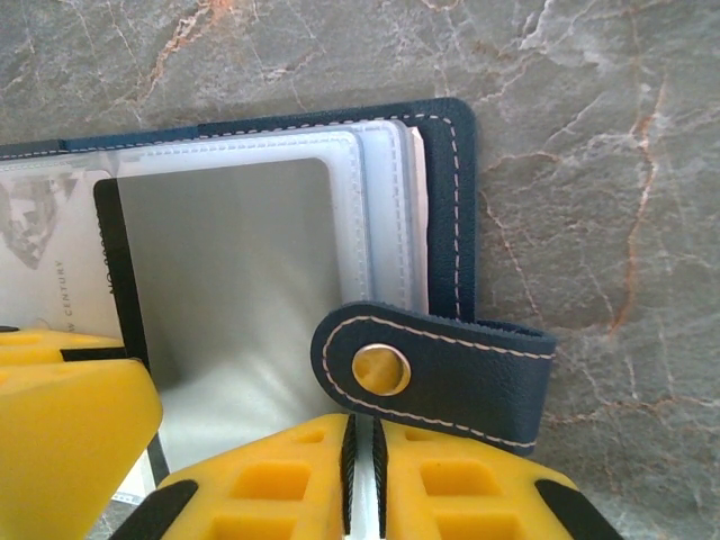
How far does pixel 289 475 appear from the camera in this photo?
0.069 meters

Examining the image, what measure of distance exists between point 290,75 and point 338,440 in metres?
0.072

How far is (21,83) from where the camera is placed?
117mm

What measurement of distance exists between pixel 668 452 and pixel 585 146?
0.058 m

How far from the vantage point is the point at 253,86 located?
9.4cm

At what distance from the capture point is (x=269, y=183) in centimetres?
8.5

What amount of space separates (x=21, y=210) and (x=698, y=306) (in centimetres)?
14.9

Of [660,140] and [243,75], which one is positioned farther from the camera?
[243,75]

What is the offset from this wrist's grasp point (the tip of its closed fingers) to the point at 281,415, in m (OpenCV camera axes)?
(-0.018, -0.002, 0.003)

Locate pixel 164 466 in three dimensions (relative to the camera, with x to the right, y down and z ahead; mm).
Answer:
(-50, 50, 109)

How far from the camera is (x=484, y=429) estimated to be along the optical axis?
0.237ft

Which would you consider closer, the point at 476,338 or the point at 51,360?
the point at 476,338

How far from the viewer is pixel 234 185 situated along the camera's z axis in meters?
0.087

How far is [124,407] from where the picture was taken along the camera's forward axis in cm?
8.4

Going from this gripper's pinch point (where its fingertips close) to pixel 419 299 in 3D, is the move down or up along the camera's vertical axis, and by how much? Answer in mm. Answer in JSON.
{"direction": "up", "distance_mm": 29}

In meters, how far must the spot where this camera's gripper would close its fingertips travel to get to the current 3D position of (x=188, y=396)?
0.042

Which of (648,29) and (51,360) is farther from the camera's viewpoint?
(51,360)

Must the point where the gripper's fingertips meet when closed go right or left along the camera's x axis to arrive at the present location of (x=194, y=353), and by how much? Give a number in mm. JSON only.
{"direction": "left", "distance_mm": 39}

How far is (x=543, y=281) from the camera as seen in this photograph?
0.268ft

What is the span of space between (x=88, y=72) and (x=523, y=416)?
125 millimetres

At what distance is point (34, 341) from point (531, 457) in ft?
0.379

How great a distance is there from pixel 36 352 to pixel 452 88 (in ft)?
0.338

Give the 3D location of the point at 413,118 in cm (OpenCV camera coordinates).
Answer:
(0.9, -2.7, 8.1)

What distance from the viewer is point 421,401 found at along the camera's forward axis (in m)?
0.073

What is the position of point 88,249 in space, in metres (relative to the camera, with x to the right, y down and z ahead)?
(-0.066, -0.004, 0.105)
